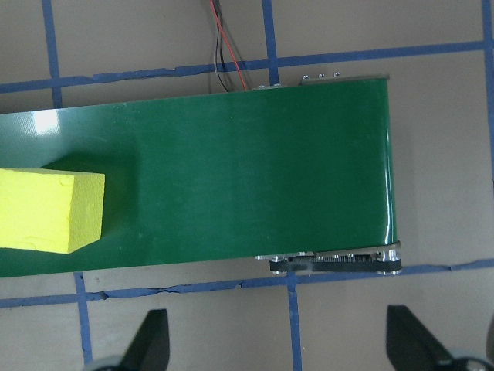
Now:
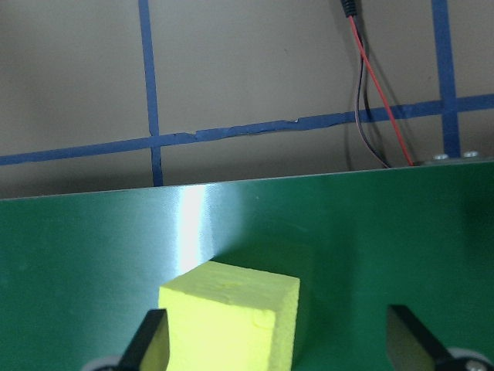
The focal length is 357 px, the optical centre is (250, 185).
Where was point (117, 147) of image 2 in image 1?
[19, 86]
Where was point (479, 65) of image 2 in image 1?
[289, 37]
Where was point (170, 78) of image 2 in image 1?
[69, 30]
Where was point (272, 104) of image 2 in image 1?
[155, 56]
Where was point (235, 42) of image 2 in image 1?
[124, 6]
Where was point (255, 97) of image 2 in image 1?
[141, 50]
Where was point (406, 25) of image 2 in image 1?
[246, 7]
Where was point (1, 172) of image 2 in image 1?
out of view
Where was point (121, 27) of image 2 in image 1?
out of view
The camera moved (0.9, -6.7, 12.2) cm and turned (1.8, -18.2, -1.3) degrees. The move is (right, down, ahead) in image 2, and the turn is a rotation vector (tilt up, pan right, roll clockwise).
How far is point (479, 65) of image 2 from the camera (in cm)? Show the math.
In image 1: (289, 37)
Lens distortion: small
Without the rotation = (289, 37) rotated by (-1.8, 18.2, 1.3) degrees = (414, 39)
Shift in x = 414 − 479 = -65 px
Pixels from centre = 414 − 250 = 164 px
Depth = (focal length × move right − pixels from centre × move ahead) / shift = (357 × 0.9 − 164 × 12.2) / (-65) = (321.3 − 2000.8) / (-65) = -1679.5 / (-65) = 25.8 cm
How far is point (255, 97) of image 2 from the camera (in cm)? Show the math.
In image 1: (141, 50)
Lens distortion: small
Without the rotation = (141, 50) rotated by (-1.8, 18.2, 1.3) degrees = (261, 67)
Shift in y = 67 − 97 = -30 px
Pixels from centre = 67 − 185 = -118 px
Depth = (focal length × move down − pixels from centre × move ahead) / shift = (357 × (-6.7) − (-118) × 12.2) / (-30) = (-2391.9 − (-1439.6)) / (-30) = -952.3 / (-30) = 31.7 cm
